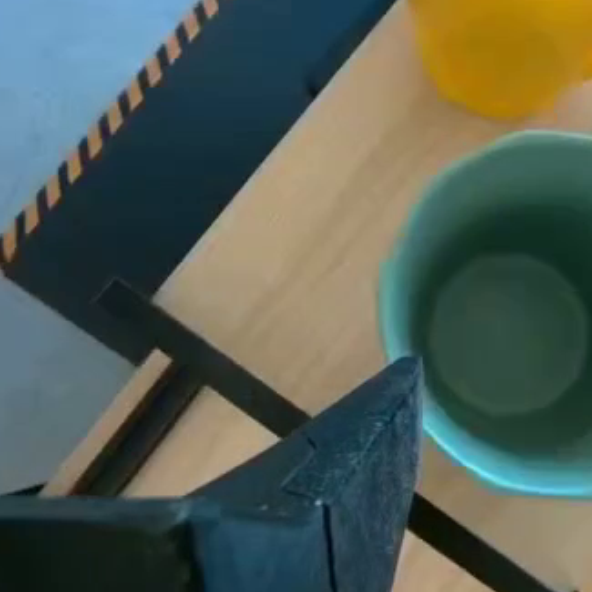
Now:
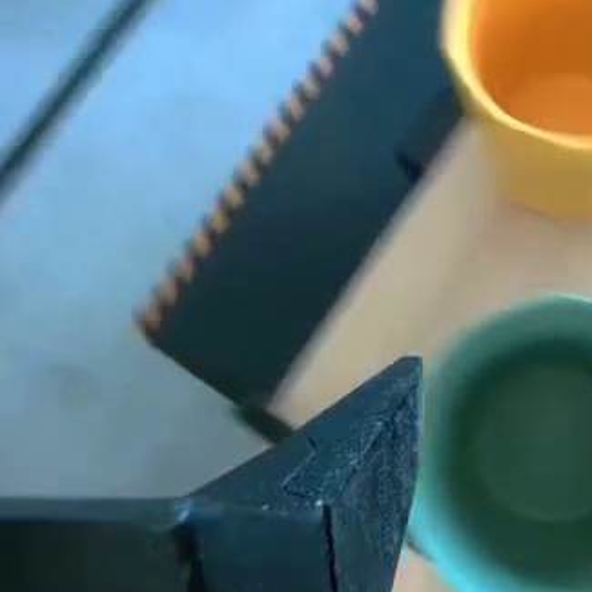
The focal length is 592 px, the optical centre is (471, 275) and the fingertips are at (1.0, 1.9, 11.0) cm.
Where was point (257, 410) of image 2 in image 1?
[141, 302]
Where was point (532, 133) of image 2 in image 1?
out of view
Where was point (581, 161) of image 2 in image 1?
[528, 17]
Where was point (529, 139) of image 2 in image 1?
out of view
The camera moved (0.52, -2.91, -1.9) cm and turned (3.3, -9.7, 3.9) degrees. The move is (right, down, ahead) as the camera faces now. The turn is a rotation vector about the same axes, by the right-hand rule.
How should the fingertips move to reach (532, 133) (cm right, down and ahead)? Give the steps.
In image 1: out of view, so can't triangulate
Depth by eye ≈ 17.4 cm
Right of the camera = (x - centre x) × depth / focal length = (532 - 471) × 17.4 / 592 = 1.8 cm
Down from the camera = (y - centre y) × depth / focal length = (133 - 275) × 17.4 / 592 = -4.2 cm
Offset = (right, down, depth) - fingertips = (1.8, -4.2, 17.4) - (1.0, 1.9, 11.0) = (0.8, -6.1, 6.4) cm
Between the fingers? no
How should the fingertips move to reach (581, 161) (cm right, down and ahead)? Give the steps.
In image 1: (528, 17)
Lens distortion: small
Without the rotation = (528, 17) rotated by (-3.3, 9.7, -3.9) degrees = (612, 43)
Disparity in y = 43 - 161 = -118 px
Pixels from centre = 43 - 275 = -232 px
Depth = (focal length × move down - pixels from centre × move ahead) / disparity = (592 × (-2.91) - (-232) × (-1.9)) / (-118) = (-1722.72 - 440.8) / (-118) = -2163.52 / (-118) = 18.3 cm
Right of the camera = (x - centre x) × depth / focal length = (581 - 471) × 18.3 / 592 = 3.4 cm
Down from the camera = (y - centre y) × depth / focal length = (161 - 275) × 18.3 / 592 = -3.5 cm
Offset = (right, down, depth) - fingertips = (3.4, -3.5, 18.3) - (1.0, 1.9, 11.0) = (2.4, -5.4, 7.3) cm
Between the fingers? no
